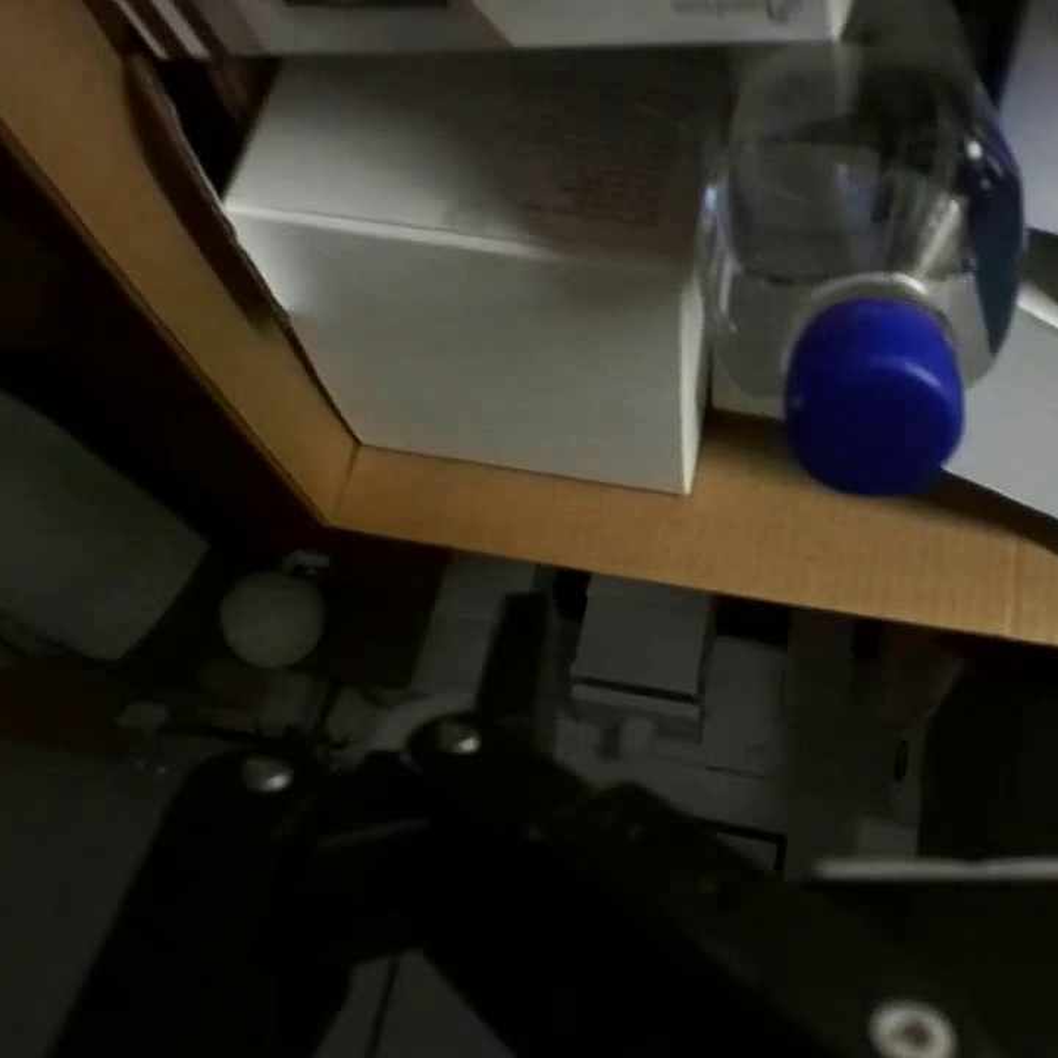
<question>need width of the blue cap
I need it in cm. Round it.</question>
<answer>3 cm</answer>
<question>Does the bottle or the blue cap sit farther from the camera?</question>
<answer>The bottle</answer>
<question>Tell me the distance from the viewpoint to the white carton seen at 460,203. I need it in cm. Round it.</question>
<answer>32 cm</answer>
